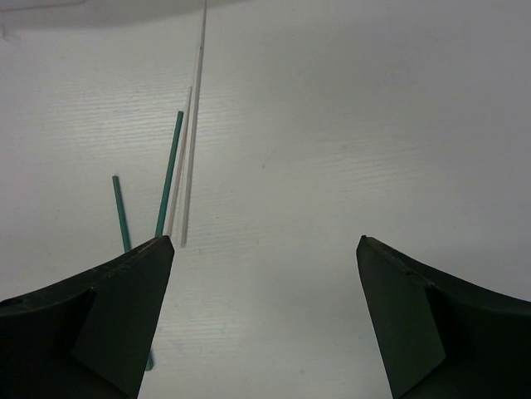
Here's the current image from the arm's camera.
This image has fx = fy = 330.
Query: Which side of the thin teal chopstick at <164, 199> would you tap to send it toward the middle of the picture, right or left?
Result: left
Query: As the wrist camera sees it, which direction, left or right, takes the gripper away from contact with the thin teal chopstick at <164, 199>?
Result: right
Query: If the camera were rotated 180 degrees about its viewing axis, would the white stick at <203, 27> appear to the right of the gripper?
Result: yes
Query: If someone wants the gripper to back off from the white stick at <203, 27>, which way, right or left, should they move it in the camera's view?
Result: right
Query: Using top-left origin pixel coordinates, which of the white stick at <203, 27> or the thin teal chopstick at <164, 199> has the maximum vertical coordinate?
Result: the thin teal chopstick
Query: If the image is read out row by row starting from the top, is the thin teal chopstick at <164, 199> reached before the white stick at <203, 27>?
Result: no
